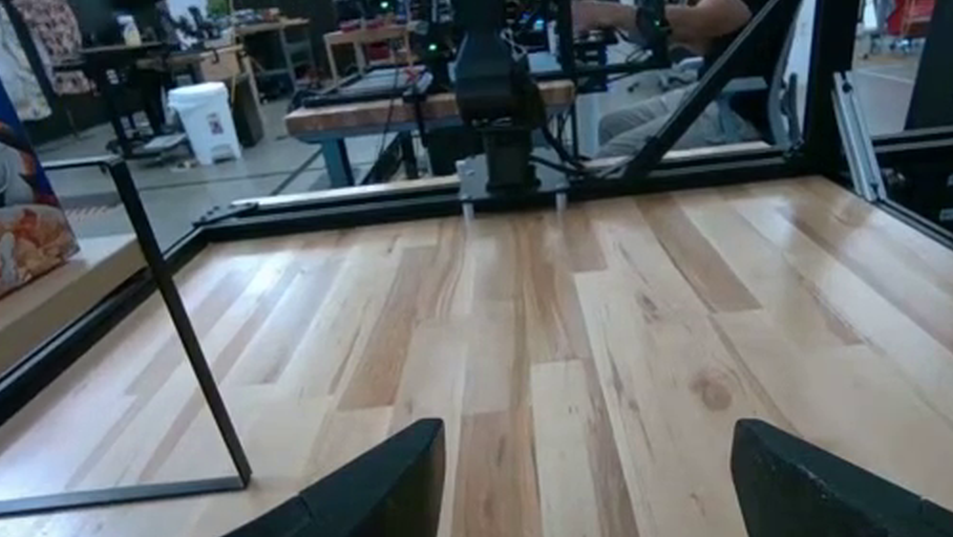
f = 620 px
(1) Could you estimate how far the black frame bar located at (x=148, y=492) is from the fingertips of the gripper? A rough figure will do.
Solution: 335 mm
